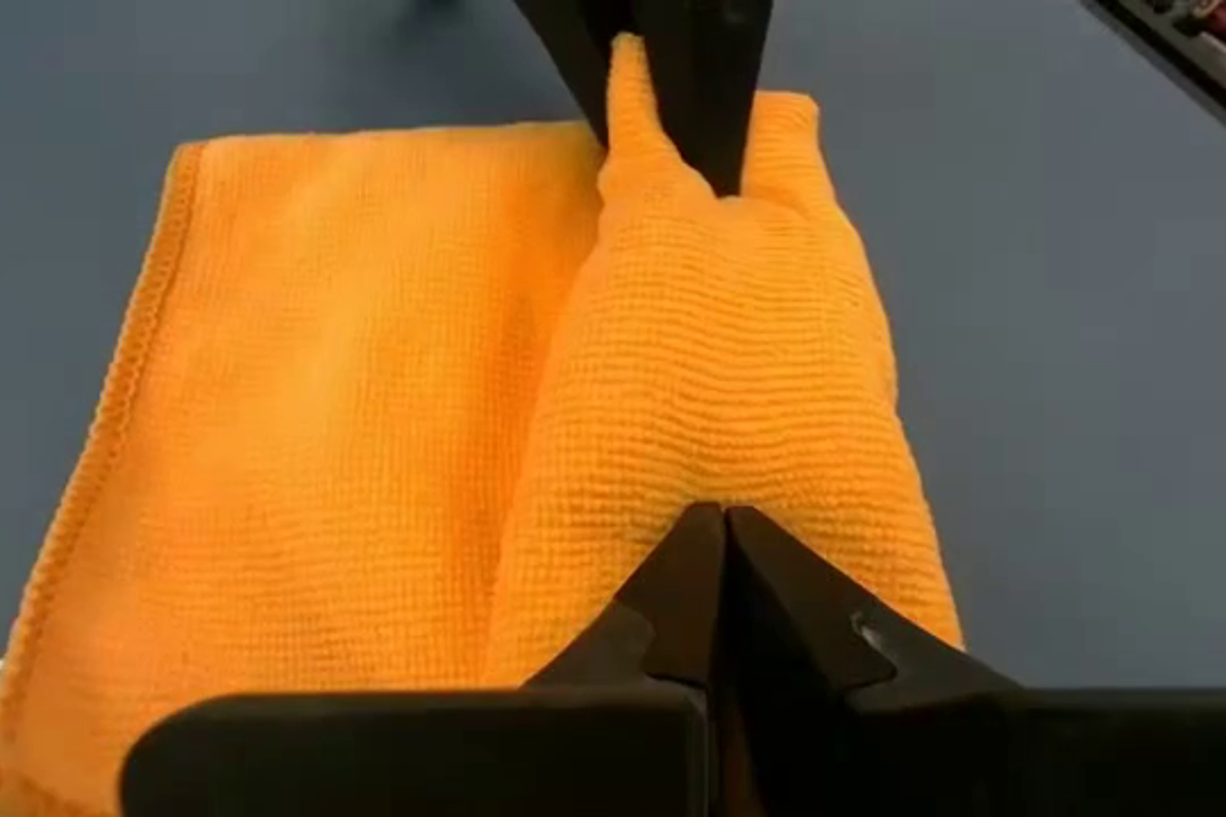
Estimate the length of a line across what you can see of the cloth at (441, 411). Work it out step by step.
Physical size ≈ 14.8 cm
Opposite edges: (69, 487), (883, 321)
Size in the image = √((883 − 69)² + (487 − 321)²) = 831 px
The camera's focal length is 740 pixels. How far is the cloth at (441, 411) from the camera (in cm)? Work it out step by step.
Distance = focal length × physical size / size in the image = 740 × 14.8 / 831 = 13.2 cm
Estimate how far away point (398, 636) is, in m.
0.118
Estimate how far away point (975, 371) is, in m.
0.142
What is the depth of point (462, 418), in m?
0.135
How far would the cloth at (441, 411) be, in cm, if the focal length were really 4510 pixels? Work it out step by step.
Distance = focal length × physical size / size in the image = 4510 × 14.8 / 831 = 80.3 cm
